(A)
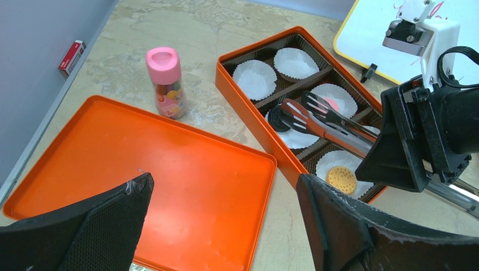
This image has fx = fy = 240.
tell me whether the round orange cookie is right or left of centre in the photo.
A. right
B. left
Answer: A
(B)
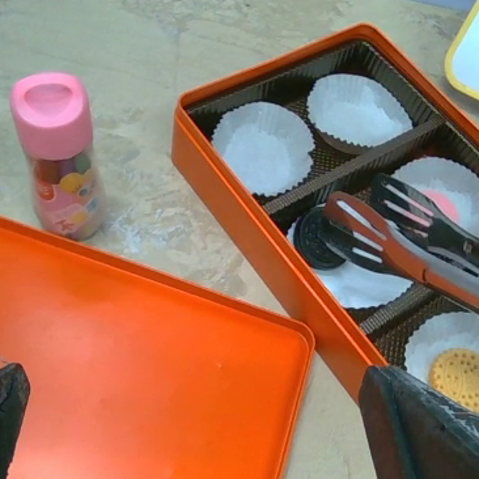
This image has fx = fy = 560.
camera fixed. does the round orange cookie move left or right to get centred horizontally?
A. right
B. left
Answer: B
